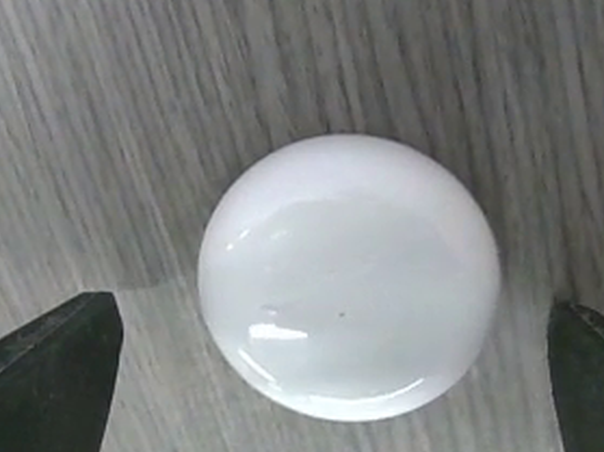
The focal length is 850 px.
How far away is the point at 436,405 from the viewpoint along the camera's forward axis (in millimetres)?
161

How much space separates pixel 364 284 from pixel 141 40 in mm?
54

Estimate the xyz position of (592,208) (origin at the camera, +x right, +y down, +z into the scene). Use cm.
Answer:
(4.9, -0.3, 14.2)

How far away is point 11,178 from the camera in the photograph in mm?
153

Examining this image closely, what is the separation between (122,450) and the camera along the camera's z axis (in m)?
0.17

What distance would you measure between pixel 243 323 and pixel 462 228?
0.126ft

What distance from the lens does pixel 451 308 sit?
0.13 metres

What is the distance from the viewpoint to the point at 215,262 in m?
0.14

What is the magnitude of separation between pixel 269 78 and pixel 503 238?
48 mm

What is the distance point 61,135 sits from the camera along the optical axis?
0.15 m

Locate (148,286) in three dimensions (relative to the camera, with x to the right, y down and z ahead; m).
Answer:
(-0.028, 0.011, 0.159)

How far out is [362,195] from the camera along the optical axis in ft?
0.42

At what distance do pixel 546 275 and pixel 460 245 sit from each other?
0.03 metres

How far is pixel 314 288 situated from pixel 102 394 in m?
0.04

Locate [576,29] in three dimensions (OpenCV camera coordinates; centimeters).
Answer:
(4.3, -3.1, 13.1)

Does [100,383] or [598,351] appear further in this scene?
[100,383]

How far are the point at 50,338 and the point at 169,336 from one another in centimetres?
4.0

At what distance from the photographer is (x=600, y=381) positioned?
12.2 cm

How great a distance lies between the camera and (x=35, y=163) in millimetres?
152
